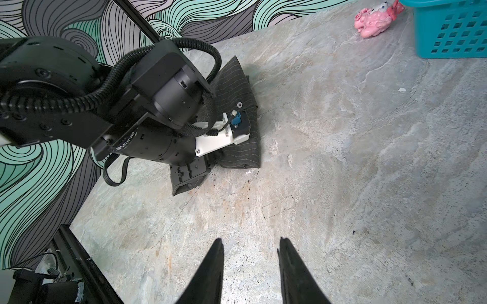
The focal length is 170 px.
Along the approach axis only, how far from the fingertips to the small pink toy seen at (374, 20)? 29.6 cm
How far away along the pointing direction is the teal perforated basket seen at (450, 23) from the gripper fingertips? 17.9 cm
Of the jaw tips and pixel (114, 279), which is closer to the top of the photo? the jaw tips
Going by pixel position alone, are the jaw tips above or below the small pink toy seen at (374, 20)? below
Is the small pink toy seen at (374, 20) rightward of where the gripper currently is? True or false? true
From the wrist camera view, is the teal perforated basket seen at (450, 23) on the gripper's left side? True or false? false
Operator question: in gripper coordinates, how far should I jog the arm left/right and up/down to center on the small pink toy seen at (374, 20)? 22.1 cm to the right / 14.2 cm up
